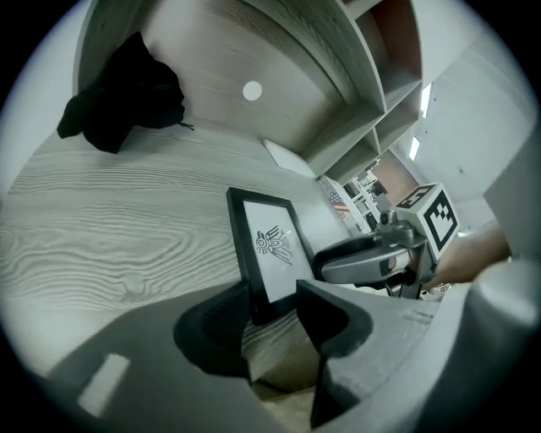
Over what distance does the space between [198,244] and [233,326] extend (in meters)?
0.07

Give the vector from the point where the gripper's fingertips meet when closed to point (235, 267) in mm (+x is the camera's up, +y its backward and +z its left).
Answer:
(5, -6, 43)

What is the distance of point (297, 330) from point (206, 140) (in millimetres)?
317

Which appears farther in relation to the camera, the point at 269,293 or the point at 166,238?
the point at 269,293

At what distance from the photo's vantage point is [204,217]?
125 millimetres

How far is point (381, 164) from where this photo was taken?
11.814 feet

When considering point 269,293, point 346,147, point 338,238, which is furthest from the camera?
point 346,147

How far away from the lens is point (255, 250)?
5.16 inches

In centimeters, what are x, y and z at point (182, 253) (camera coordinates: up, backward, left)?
(-3.0, -9.4, 7.6)

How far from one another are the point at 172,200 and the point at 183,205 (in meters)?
0.01

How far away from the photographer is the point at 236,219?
0.449ft

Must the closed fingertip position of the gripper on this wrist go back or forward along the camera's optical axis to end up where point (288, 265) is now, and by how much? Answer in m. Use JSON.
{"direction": "forward", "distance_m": 0.036}

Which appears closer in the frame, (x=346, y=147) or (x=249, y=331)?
(x=249, y=331)

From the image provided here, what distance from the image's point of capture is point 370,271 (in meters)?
0.11

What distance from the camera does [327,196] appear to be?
0.41m

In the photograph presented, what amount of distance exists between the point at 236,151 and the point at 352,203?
45.8cm

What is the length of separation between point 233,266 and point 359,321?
0.11 m

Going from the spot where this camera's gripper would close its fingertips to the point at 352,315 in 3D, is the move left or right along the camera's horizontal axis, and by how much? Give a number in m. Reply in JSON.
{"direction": "right", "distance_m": 0.026}

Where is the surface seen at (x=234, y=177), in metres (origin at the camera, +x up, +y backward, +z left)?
(0.064, -0.190, 0.058)

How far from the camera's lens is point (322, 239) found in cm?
24.1

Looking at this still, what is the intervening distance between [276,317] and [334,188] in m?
0.42

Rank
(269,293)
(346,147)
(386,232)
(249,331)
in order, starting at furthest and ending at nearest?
(346,147)
(386,232)
(269,293)
(249,331)

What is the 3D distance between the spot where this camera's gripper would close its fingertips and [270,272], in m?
0.02

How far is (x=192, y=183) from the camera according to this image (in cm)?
13.7

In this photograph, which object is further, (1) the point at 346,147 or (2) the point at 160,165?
(1) the point at 346,147

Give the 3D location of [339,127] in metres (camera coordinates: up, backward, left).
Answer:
(0.315, -0.356, -0.236)

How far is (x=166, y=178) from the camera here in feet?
0.39
